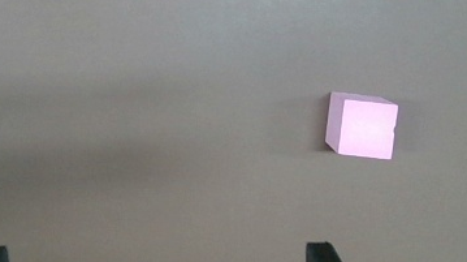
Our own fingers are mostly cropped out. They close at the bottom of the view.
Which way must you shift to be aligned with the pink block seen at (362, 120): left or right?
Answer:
right
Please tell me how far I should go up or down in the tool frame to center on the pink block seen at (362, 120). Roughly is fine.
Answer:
down: 4cm
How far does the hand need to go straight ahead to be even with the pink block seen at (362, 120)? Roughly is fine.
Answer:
38cm
